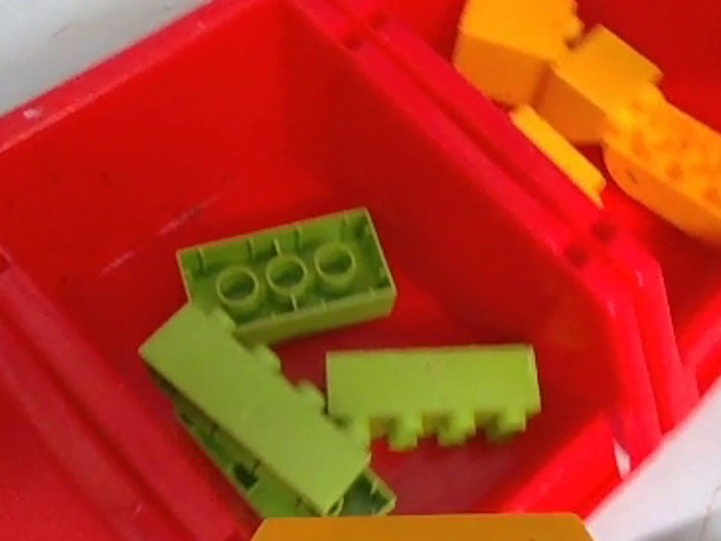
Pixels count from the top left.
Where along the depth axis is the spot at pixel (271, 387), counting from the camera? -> ~22.9cm
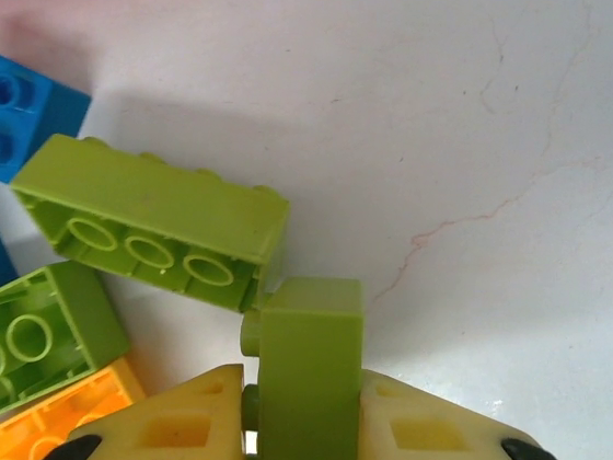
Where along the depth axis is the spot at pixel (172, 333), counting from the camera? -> ~13.4cm
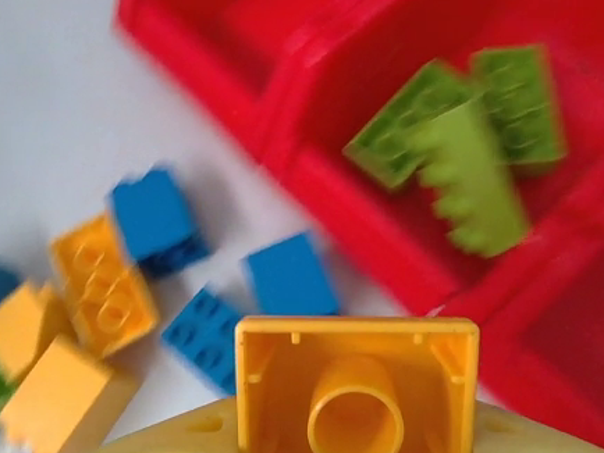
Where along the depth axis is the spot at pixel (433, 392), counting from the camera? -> ~7.8cm
